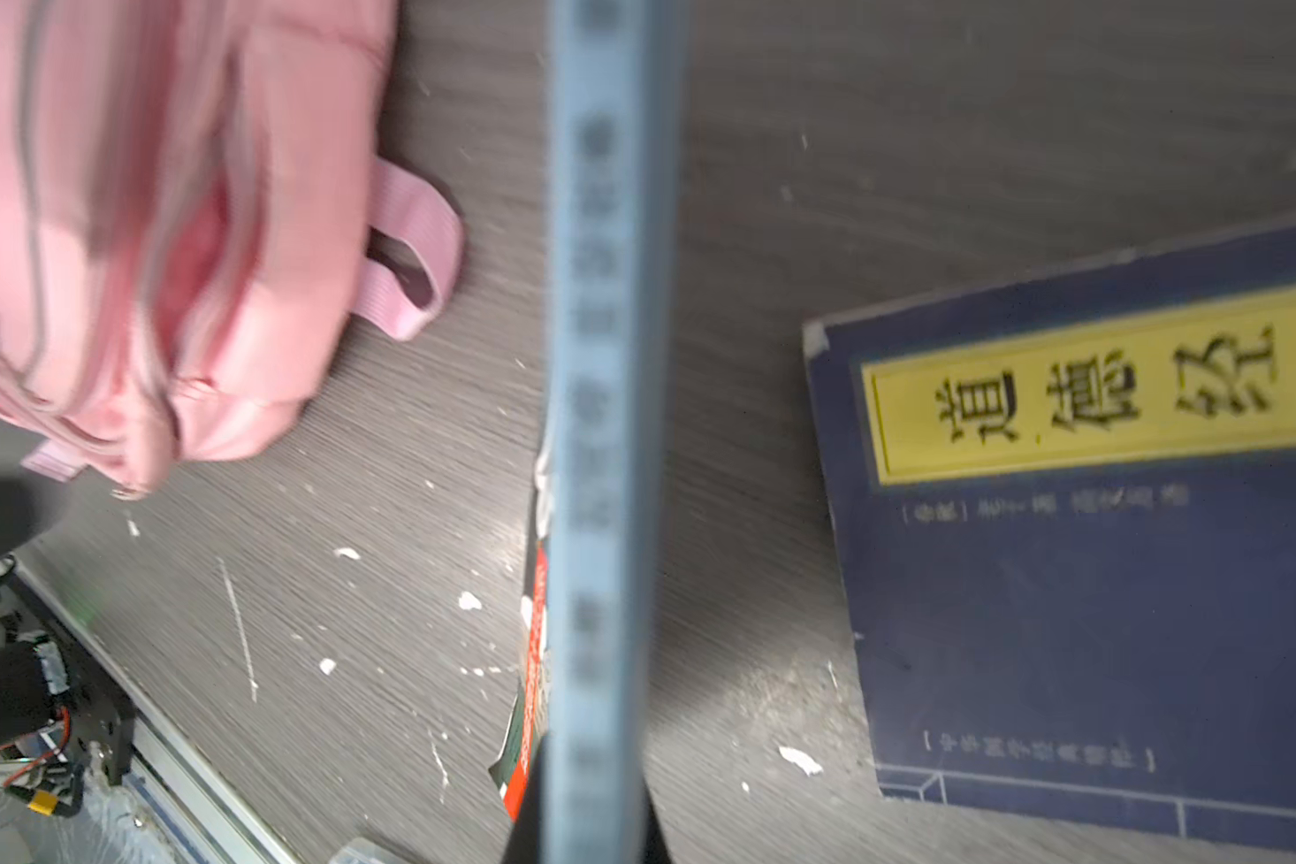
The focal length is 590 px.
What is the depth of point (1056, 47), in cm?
14.3
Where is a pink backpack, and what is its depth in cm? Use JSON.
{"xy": [105, 57], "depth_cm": 19.4}
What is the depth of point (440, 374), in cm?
24.8
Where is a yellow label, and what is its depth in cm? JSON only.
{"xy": [1261, 371], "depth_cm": 12.5}
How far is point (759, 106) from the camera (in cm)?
17.7
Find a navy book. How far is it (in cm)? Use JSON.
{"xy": [1148, 455], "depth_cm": 13.5}
